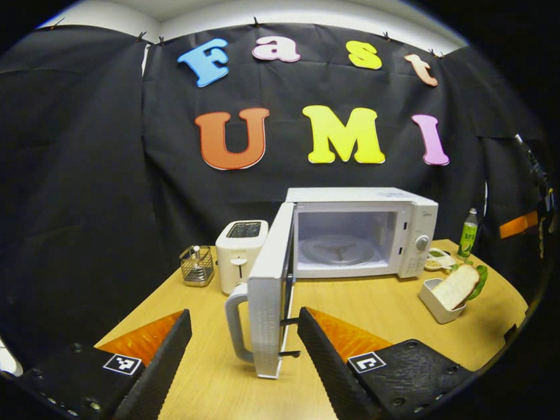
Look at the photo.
which is deeper the curved grey handle near (233, 316) or the boxy white microwave oven near (357, 230)
Answer:
The boxy white microwave oven is the farther one.
Which is the closer of the two, the spot at (356, 318) or the spot at (355, 170)?
Answer:
Closer: the spot at (356, 318)
The spot at (173, 258) — depth in centimetres? Roughly is fine.
Answer:
That's 86 centimetres.
Depth reading at the spot at (272, 172) in centimetres? Roughly is fine.
Answer:
Maybe 83 centimetres.
Is the spot at (277, 147) at less than 45 centimetres from the camera? Return a boolean.
Answer:
false
need distance the boxy white microwave oven near (357, 230) to the curved grey handle near (233, 316)
Report lengths in centimetres. Roughly is fine.
Answer:
About 56 centimetres.
